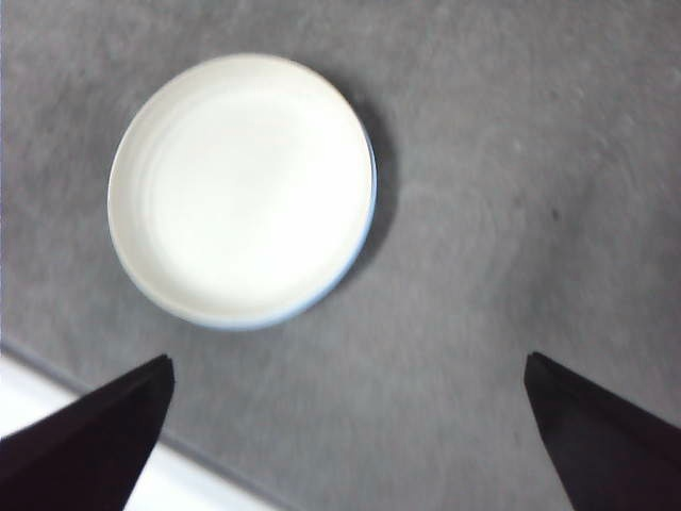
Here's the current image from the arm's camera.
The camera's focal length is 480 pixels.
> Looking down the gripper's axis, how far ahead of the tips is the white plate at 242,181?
~26.6cm
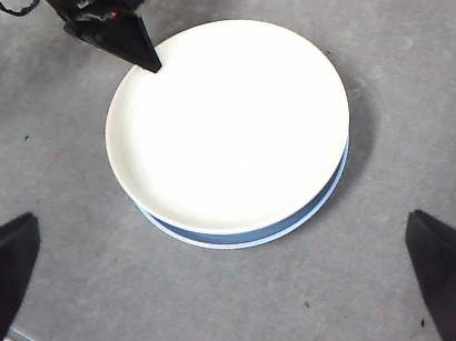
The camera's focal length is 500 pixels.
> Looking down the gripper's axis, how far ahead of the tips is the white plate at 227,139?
~29.0cm
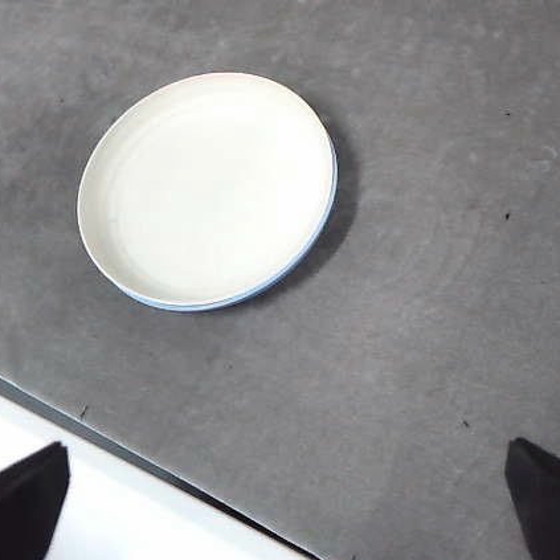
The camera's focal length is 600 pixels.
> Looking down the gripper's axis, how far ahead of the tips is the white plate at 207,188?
~37.9cm
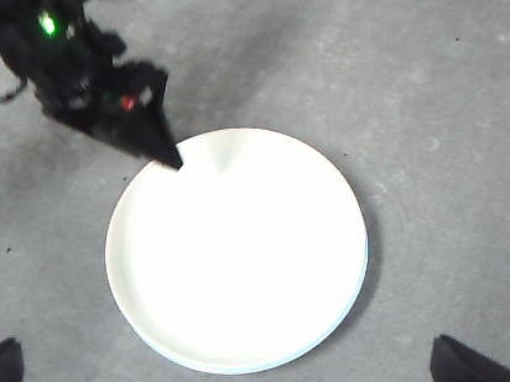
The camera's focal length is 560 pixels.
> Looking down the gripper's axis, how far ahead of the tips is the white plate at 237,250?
~31.6cm
